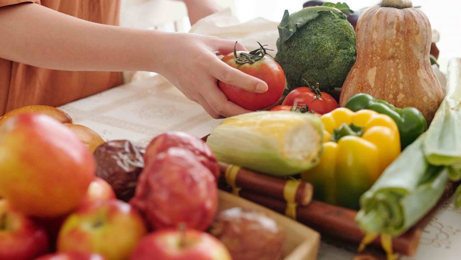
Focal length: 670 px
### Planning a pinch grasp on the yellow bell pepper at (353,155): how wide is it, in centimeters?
7.2

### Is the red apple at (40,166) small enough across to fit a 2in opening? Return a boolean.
false

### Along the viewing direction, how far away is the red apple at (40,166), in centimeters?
53.8

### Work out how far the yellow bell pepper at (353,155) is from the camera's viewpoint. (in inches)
26.9

